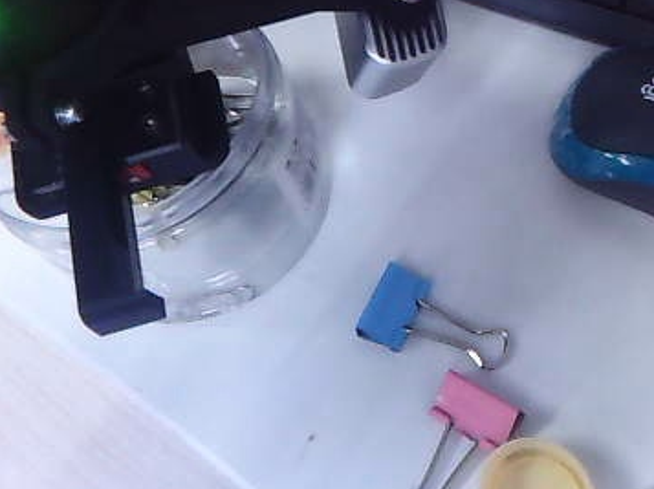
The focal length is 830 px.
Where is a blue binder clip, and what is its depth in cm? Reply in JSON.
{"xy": [398, 299], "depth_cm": 27.3}
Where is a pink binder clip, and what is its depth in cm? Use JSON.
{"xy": [468, 409], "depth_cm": 25.2}
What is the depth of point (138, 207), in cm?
23.4
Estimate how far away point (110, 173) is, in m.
0.188
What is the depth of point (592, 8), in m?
0.302
